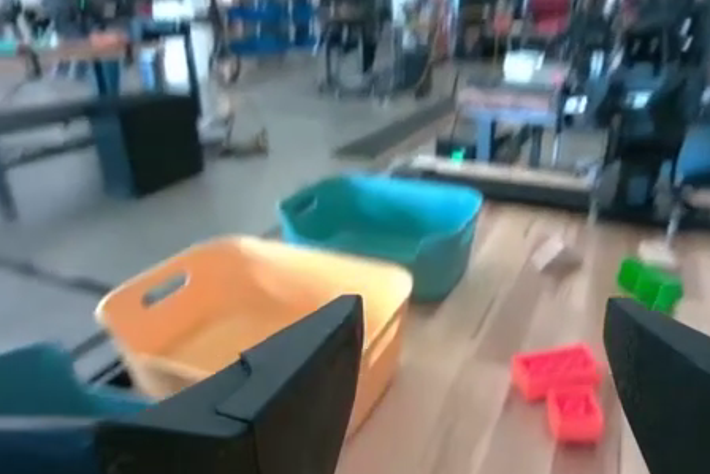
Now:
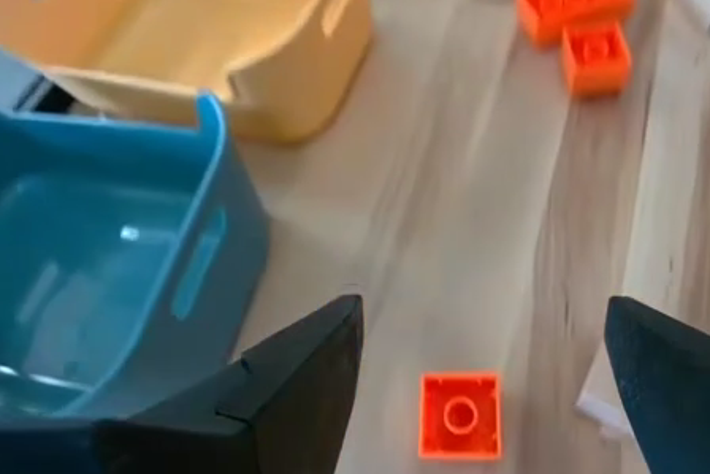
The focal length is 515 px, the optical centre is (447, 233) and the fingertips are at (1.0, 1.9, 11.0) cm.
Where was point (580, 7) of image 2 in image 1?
[561, 373]
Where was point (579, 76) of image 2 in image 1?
[562, 426]
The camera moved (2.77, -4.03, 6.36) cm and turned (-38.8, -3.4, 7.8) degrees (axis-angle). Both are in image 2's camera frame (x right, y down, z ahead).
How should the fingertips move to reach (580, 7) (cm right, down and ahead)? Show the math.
Same point in image 1: (561, 373)
Lens distortion: small, but there's too little parallax to triangulate reliably
Depth by eye ≈ 30.5 cm
Right of the camera ≈ 8.0 cm
Down from the camera ≈ -13.5 cm
Offset = (right, down, depth) − fingertips = (8.0, -13.5, 30.5) − (1.0, 1.9, 11.0) = (7.0, -15.4, 19.5) cm
Between the fingers? no
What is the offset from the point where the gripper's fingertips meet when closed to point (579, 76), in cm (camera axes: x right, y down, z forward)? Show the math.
Same point in image 1: (562, 426)
Lens distortion: small
Corrected for the turn = (562, 426) rotated by (38.8, 3.4, -7.8) degrees = (596, 44)
Shift in y = 44 − 76 = -32 px
Pixels from centre = 44 − 233 = -189 px
Depth = (focal length × move down − pixels from centre × move ahead) ÷ shift = (515 × (-4.03) − (-189) × 6.36) ÷ (-32) = (-2075.45 − (-1202.04)) ÷ (-32) = -873.41 ÷ (-32) = 27.3 cm
Right of the camera = (x − centre x) × depth ÷ focal length = (579 − 447) × 27.3 ÷ 515 = 7.0 cm
Down from the camera = (y − centre y) × depth ÷ focal length = (76 − 233) × 27.3 ÷ 515 = -8.3 cm
Offset = (right, down, depth) − fingertips = (7.0, -8.3, 27.3) − (1.0, 1.9, 11.0) = (6.0, -10.2, 16.3) cm
Between the fingers? no
